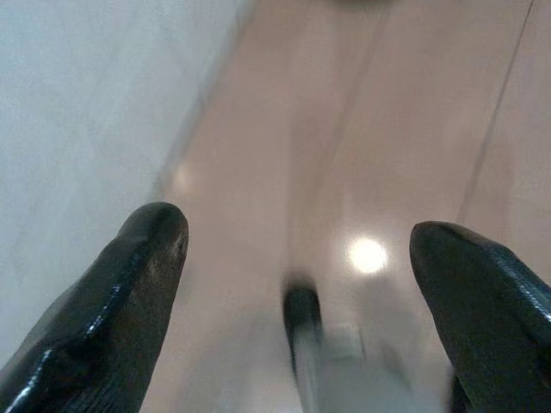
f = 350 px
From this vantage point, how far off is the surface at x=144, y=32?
44.8 cm
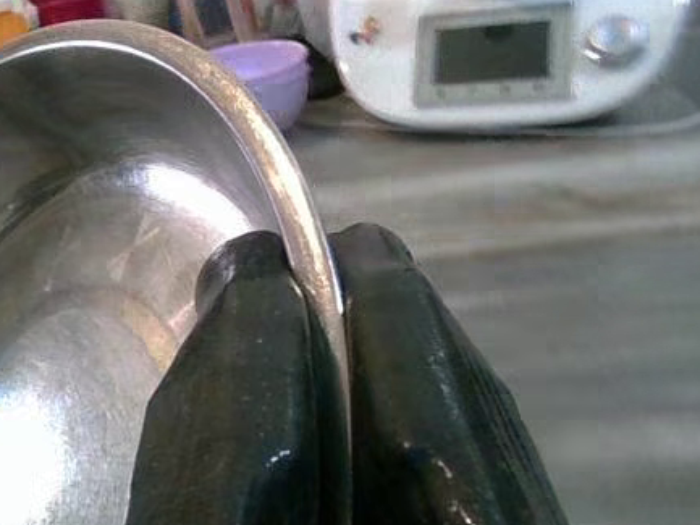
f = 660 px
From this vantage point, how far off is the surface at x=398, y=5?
55.9 cm
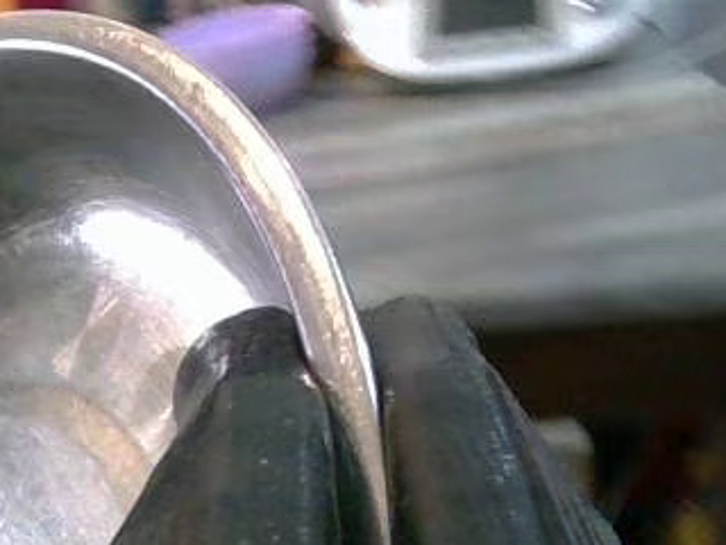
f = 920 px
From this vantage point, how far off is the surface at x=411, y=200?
56.9 cm
